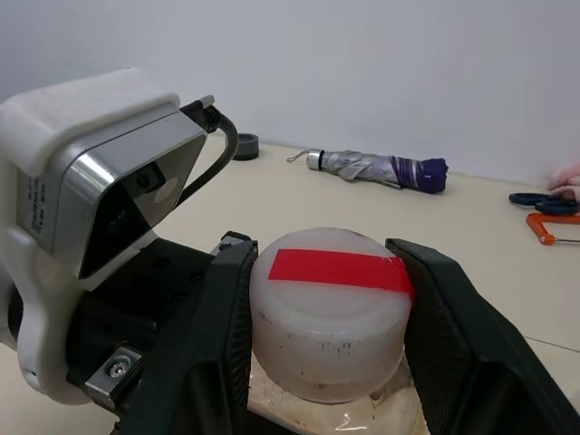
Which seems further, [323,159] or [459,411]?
[323,159]

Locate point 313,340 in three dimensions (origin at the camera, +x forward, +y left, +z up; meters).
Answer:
(0.071, -0.005, -0.025)

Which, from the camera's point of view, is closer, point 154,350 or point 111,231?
point 154,350

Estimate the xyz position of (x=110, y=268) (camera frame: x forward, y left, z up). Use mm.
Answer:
(122, 61, -18)

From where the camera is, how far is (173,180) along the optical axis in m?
0.115

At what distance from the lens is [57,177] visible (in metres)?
0.080

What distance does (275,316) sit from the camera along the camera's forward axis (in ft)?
0.246

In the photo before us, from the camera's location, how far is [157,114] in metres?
0.100

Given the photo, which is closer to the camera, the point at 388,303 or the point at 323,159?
the point at 388,303

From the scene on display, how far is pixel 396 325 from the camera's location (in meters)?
0.075

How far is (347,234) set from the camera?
94mm

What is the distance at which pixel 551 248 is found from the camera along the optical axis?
450 millimetres

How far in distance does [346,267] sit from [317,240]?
1.2cm

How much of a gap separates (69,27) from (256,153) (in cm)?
55.7

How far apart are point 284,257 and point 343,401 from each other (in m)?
0.035

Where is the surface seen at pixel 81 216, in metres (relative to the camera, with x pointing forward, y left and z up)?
(0.084, 0.049, 0.000)

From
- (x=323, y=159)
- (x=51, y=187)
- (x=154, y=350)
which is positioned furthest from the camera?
(x=323, y=159)

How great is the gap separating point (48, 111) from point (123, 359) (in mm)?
76

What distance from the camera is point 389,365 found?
78 mm

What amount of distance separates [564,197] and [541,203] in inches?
1.67

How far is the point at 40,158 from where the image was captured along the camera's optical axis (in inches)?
3.07

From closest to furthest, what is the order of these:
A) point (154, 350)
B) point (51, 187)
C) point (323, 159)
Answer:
1. point (154, 350)
2. point (51, 187)
3. point (323, 159)

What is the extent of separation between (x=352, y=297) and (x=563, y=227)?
1.846 feet
